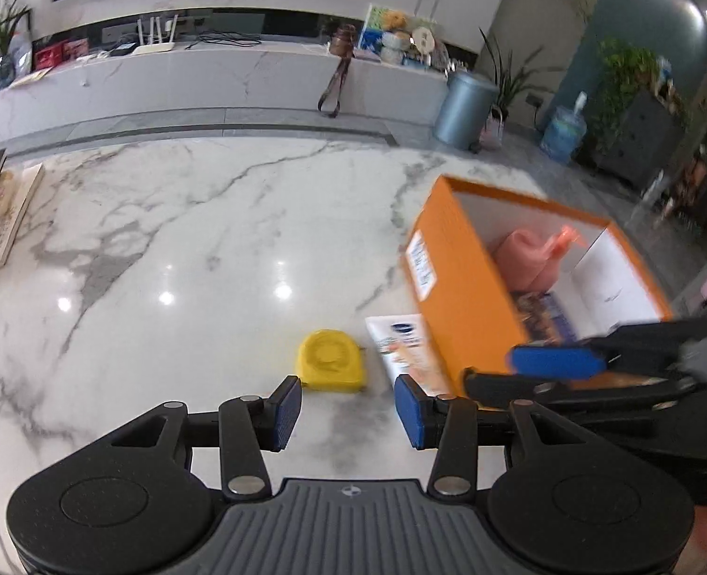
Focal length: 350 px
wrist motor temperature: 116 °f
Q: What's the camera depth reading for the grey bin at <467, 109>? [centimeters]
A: Its depth is about 150.8 centimeters.
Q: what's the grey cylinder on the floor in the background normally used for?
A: holding rubbish
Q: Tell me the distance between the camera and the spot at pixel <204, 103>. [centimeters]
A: About 138.1 centimeters.
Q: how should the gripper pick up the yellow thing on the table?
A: close the jaws gently around its sides and lift it straight up.
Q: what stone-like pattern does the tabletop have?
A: marble
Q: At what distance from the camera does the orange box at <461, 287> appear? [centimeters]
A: About 26.6 centimeters from the camera.
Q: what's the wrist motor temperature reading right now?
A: 116 °f
